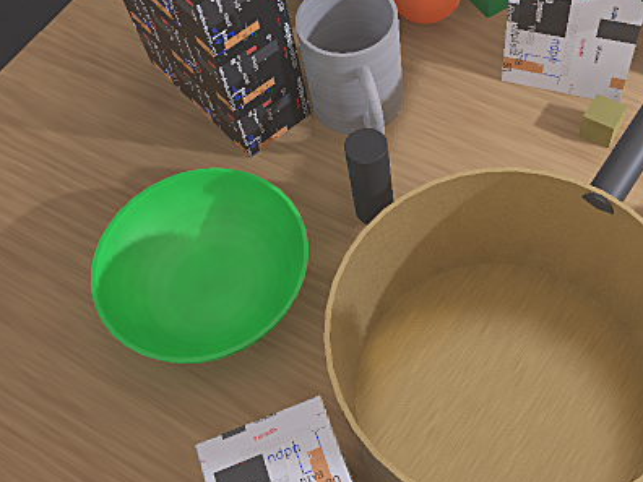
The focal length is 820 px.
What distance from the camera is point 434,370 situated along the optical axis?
53.5cm

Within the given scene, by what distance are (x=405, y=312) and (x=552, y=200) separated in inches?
5.21

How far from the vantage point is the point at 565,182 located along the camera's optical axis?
46.6 centimetres

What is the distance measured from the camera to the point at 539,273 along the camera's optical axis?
55.9 centimetres

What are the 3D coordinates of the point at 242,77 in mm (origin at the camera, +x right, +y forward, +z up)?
(-55, 575, 115)

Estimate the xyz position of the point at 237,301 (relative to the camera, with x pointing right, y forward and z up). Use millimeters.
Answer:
(-58, 580, -42)

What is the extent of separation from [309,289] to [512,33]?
0.803 ft

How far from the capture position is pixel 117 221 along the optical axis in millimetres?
580

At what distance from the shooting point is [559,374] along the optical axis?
1.714ft

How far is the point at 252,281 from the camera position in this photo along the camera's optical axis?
1.922 feet

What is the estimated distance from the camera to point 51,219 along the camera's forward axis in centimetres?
64.0

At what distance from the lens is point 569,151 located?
0.609 meters

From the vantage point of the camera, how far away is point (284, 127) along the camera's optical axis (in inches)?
25.46

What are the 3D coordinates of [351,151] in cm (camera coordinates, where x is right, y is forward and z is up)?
(2.0, 53.5, 5.9)
